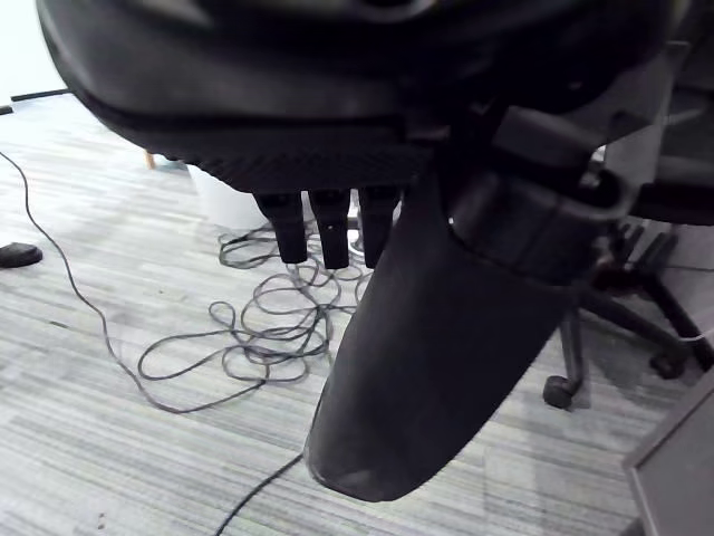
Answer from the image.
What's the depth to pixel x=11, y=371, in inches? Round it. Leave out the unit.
28
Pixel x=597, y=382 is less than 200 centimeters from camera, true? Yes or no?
yes
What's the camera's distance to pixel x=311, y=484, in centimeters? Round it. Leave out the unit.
60
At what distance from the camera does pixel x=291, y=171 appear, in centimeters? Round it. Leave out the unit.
7
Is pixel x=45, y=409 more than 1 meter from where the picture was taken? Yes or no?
no
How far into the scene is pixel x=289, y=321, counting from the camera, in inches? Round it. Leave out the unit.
37
